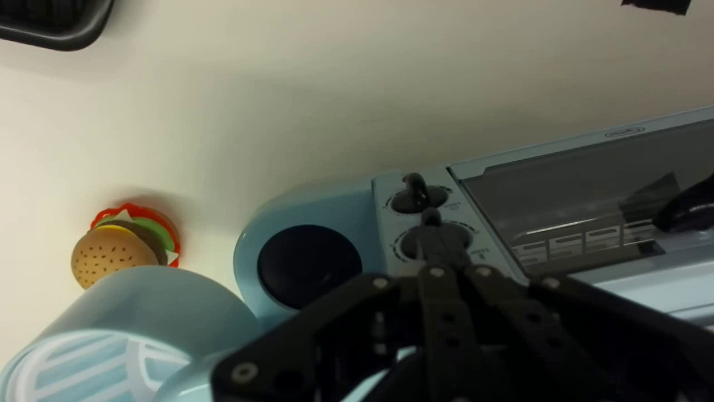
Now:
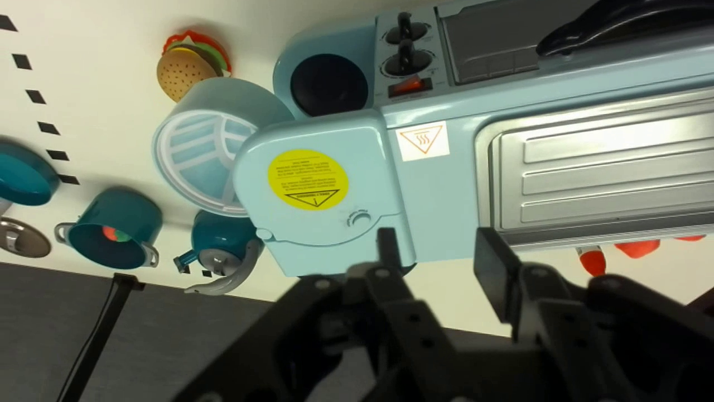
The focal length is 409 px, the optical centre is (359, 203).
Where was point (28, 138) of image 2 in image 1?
out of view
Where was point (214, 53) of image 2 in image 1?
[157, 230]
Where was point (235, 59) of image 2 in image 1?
[186, 235]
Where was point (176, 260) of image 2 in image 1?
out of view
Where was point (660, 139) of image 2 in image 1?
out of view
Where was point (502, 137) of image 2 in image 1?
hidden
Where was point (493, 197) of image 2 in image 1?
out of view
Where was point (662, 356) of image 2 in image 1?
on the gripper
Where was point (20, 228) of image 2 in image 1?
out of view
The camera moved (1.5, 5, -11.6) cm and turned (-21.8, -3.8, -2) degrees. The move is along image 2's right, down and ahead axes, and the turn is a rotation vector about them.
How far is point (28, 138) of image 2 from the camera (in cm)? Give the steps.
In image 1: out of view, so can't triangulate
Depth by eye ≈ 58.5 cm
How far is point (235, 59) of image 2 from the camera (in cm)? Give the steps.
In image 1: (186, 235)
Lens distortion: small
Without the rotation = (186, 235) rotated by (21.8, 3.8, 2) degrees = (212, 71)
Parallax in x = 212 − 235 = -23 px
Pixels from centre = 212 − 359 = -147 px
Depth = (focal length × move right − pixels from centre × move ahead) ÷ parallax = (409 × 1.5 − (-147) × (-11.6)) ÷ (-23) = (613.5 − 1705.2) ÷ (-23) = -1091.7 ÷ (-23) = 47.5 cm
